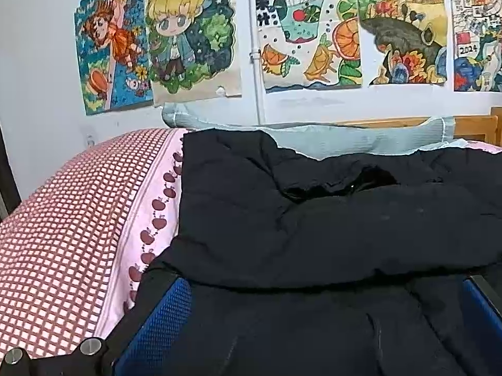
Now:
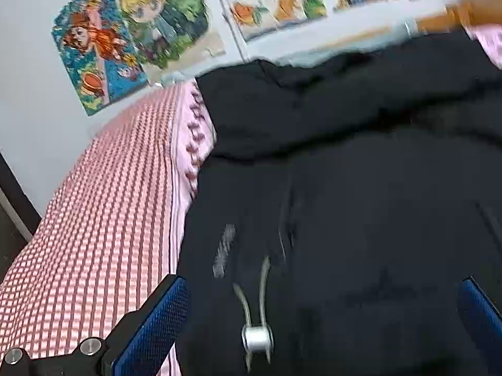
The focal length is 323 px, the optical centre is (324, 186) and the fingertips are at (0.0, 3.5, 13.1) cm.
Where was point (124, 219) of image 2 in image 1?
[48, 309]
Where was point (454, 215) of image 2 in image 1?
out of view
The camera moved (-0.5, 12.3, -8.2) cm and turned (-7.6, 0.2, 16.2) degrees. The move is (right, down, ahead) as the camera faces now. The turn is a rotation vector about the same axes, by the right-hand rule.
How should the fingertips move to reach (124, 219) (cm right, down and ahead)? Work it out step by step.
In image 1: (48, 309)
Lens distortion: too large to triangulate
Depth: about 29.0 cm
Right of the camera: about -21.0 cm
Down from the camera: about 3.5 cm
Offset = (right, down, depth) - fingertips = (-21.0, 3.5, 29.0) - (0.0, 3.5, 13.1) = (-21.0, 0.0, 15.9) cm
Would closing now pinch that exact spot? no
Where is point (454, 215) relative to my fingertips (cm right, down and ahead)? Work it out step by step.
In image 1: out of view, so can't triangulate
Depth: about 17.3 cm
Right of the camera: about 7.4 cm
Down from the camera: about 1.6 cm
Offset = (right, down, depth) - fingertips = (7.4, 1.6, 17.3) - (0.0, 3.5, 13.1) = (7.4, -1.9, 4.2) cm
Would closing now pinch that exact spot? no
